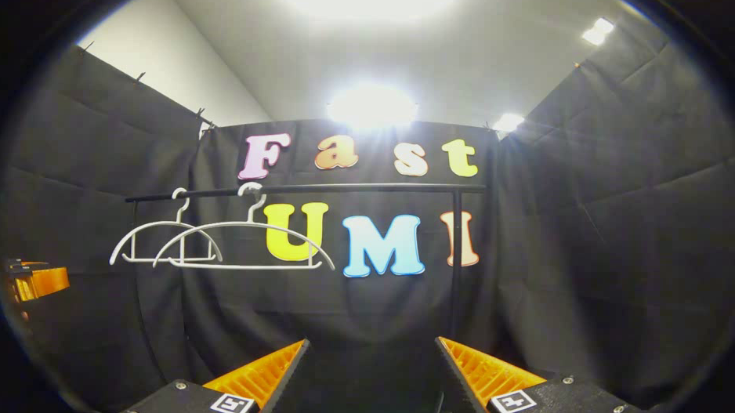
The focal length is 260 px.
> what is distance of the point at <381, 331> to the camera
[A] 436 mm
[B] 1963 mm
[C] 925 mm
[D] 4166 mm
[C]
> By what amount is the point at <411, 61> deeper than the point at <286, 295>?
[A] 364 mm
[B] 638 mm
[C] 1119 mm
[C]
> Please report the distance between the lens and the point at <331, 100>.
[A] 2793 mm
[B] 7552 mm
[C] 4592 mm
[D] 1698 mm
[A]
